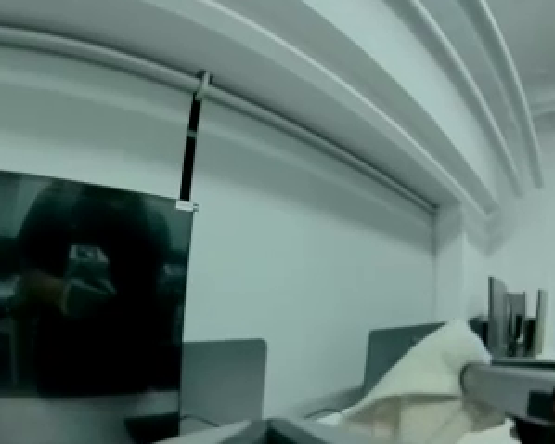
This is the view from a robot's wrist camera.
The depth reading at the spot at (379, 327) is 1149mm.
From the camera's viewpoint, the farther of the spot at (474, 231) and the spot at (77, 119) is the spot at (474, 231).
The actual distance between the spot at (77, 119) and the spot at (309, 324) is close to 888mm.
